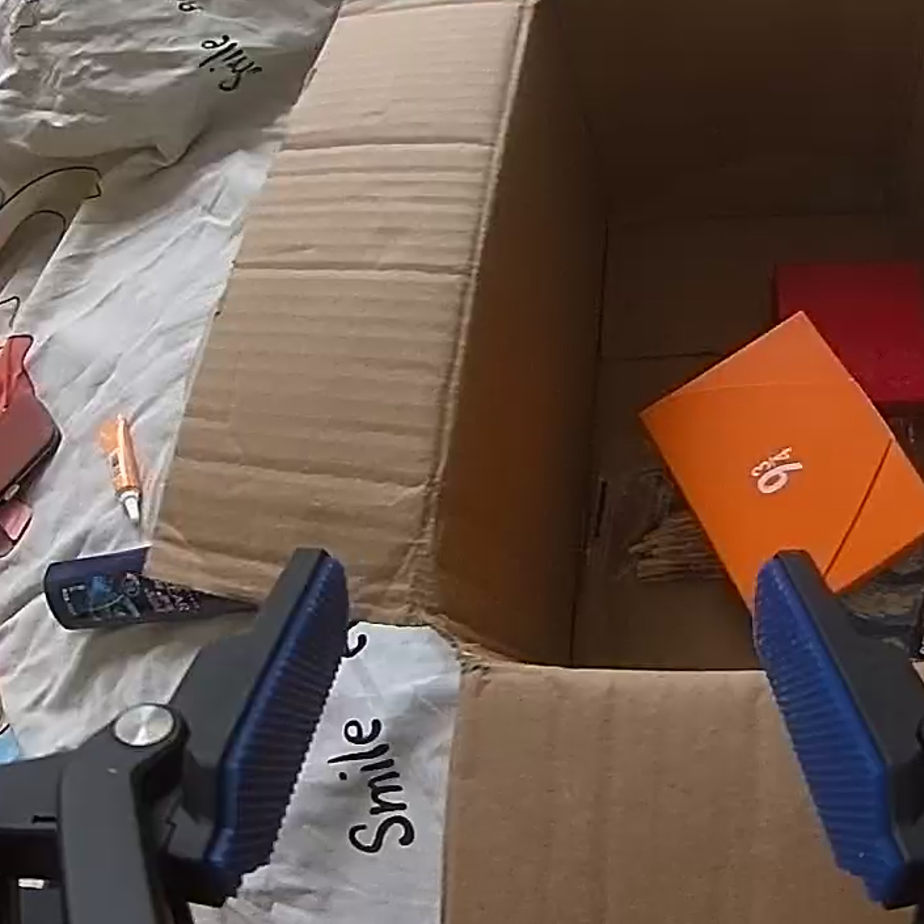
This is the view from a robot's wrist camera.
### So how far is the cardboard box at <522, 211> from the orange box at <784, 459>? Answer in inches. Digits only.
5.1

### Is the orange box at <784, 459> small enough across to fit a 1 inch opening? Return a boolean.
false

